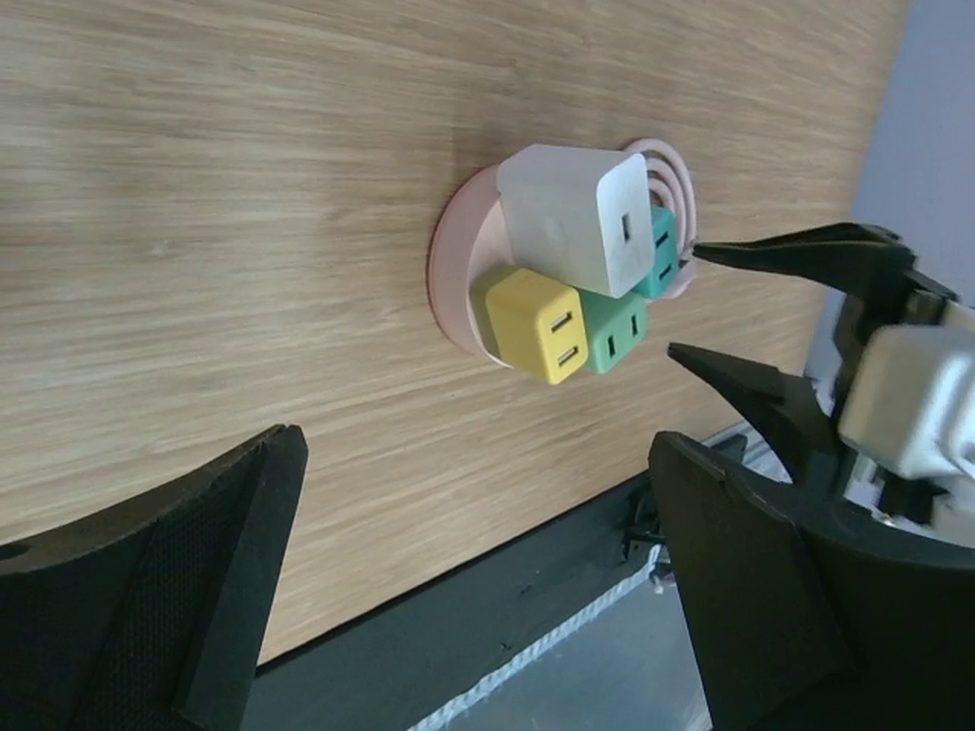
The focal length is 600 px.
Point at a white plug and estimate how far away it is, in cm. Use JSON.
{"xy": [573, 201], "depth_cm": 23.2}
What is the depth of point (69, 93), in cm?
17.3
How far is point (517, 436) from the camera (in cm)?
37.1
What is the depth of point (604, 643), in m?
0.554
